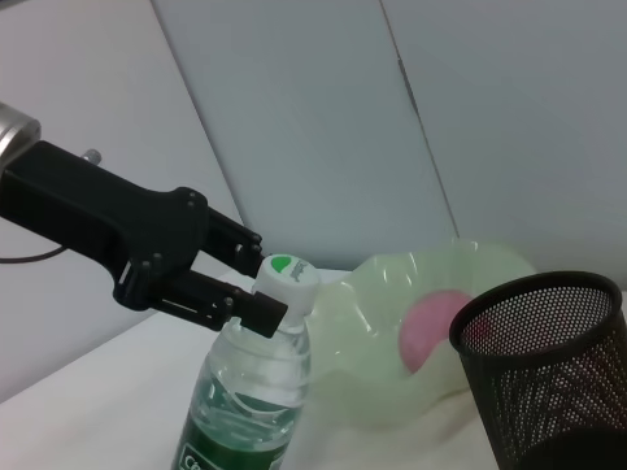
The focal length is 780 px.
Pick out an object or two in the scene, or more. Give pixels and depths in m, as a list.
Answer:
- pink peach (432, 323): 0.533 m

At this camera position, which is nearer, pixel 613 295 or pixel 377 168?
pixel 613 295

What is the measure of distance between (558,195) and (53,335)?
58.5cm

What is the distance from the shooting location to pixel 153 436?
2.113 ft

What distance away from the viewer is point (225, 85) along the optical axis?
90.3 centimetres

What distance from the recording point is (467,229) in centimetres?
69.3

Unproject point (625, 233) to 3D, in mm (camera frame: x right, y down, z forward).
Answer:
(226, -1, 565)

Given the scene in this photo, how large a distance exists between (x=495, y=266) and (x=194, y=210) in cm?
29.8

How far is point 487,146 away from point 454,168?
1.84 inches

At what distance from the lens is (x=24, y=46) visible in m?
0.863

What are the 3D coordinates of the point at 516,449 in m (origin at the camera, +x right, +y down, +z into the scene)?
(0.095, 0.101, 0.367)

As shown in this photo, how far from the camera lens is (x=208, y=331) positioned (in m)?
0.830

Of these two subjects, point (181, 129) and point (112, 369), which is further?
point (181, 129)

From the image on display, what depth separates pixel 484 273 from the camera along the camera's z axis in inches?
23.81

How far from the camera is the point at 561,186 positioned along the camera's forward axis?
0.590 meters

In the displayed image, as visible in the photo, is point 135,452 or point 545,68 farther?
point 135,452

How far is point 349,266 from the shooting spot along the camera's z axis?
2.877ft

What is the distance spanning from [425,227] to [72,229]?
0.443 metres
